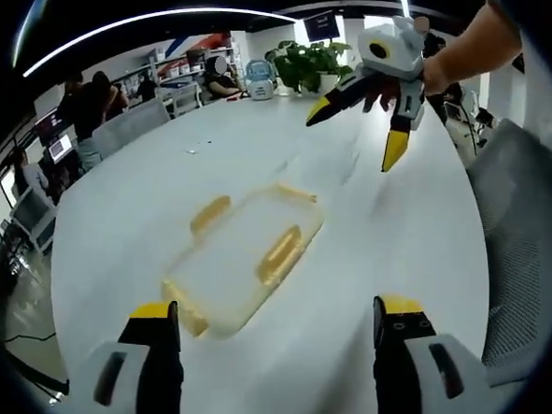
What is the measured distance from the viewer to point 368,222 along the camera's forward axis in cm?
21.2

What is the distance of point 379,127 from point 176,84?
5.049 metres

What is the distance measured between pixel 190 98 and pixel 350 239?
314.1cm

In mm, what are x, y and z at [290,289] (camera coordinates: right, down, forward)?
(12, 73, 165)

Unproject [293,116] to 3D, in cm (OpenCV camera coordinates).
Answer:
(5.4, -27.7, 56.0)

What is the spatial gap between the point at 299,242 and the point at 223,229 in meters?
0.096

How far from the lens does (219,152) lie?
40.6 centimetres

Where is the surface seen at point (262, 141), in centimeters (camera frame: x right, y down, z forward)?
(-2.9, -14.4, 41.9)

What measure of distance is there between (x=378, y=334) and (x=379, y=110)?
2.424 ft

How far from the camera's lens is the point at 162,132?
2.307 feet

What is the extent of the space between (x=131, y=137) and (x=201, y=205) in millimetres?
869

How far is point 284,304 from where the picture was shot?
155 mm

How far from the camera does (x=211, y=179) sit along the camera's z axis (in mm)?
321

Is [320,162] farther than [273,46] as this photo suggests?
No

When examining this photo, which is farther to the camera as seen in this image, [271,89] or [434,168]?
[271,89]

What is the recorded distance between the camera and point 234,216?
24.5cm

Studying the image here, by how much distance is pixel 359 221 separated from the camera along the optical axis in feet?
0.711

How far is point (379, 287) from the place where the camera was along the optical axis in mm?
152

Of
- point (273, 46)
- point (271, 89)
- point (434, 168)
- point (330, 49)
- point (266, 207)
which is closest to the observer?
point (266, 207)

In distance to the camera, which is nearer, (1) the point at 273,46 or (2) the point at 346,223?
(2) the point at 346,223

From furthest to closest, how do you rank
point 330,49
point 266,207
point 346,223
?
1. point 330,49
2. point 266,207
3. point 346,223

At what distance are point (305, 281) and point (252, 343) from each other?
0.239 feet

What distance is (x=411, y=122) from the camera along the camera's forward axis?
0.565 ft
